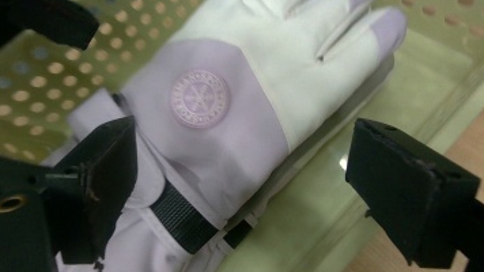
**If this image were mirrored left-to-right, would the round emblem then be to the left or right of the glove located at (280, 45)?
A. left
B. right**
B

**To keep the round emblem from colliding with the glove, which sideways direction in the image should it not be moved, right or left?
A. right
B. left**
A

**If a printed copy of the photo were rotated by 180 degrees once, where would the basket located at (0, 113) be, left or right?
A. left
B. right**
B

